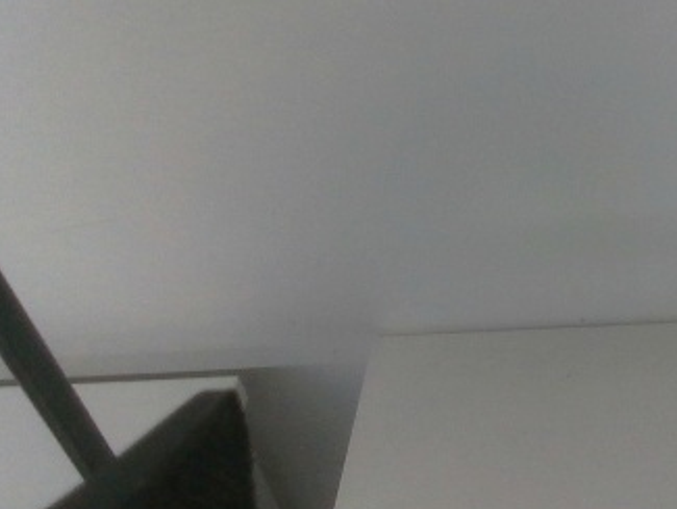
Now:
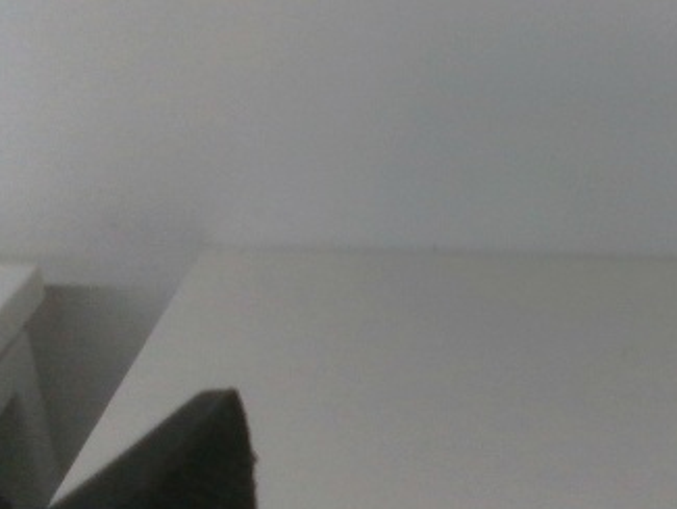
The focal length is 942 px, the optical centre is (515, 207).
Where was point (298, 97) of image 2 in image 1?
[444, 224]
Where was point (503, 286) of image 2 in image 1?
[660, 374]
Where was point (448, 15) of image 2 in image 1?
[581, 142]
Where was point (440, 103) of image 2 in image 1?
[581, 216]
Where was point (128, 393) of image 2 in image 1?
out of view
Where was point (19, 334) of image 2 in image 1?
hidden
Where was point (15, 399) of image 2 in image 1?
hidden
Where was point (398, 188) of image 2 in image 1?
[549, 288]
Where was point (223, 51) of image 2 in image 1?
[368, 193]
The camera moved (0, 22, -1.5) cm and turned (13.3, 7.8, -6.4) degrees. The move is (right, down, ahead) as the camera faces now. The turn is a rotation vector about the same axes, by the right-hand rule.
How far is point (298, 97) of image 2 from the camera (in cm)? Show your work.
In image 1: (444, 224)
Lens distortion: small
Without the rotation = (444, 224) rotated by (-13.3, -7.8, 6.4) degrees = (294, 434)
Disparity in y = 434 - 97 = 337 px
Pixels from centre = 434 - 207 = 227 px
Depth = (focal length * move down - pixels from centre * move ahead) / disparity = (942 * 22 - 227 * (-1.5)) / 337 = (20724 - (-340.5)) / 337 = 21064.5 / 337 = 62.5 cm
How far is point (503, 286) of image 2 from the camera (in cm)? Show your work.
In image 1: (660, 374)
Lens distortion: small
Without the rotation = (660, 374) rotated by (-13.3, -7.8, 6.4) degrees = (503, 620)
Disparity in y = 620 - 286 = 334 px
Pixels from centre = 620 - 207 = 413 px
Depth = (focal length * move down - pixels from centre * move ahead) / disparity = (942 * 22 - 413 * (-1.5)) / 334 = (20724 - (-619.5)) / 334 = 21343.5 / 334 = 63.9 cm
